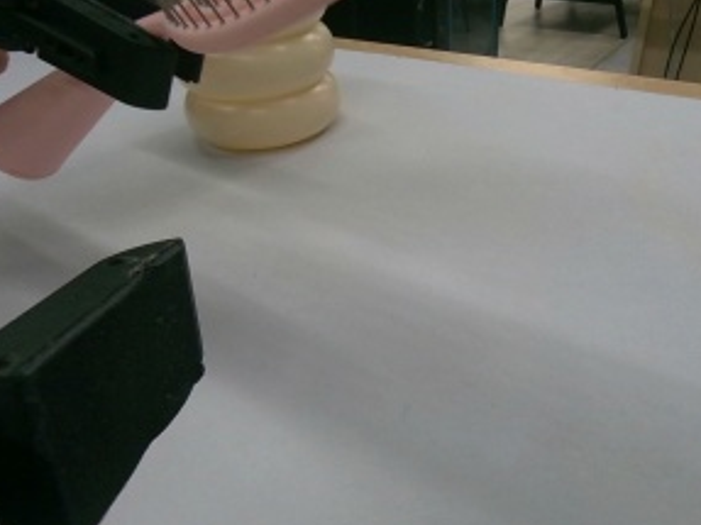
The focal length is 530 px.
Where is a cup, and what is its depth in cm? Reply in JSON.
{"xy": [265, 89], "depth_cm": 31.5}
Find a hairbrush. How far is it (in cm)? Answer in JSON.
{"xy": [235, 10], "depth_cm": 14.7}
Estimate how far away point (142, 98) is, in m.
0.17
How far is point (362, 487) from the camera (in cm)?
15.3
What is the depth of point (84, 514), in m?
0.06
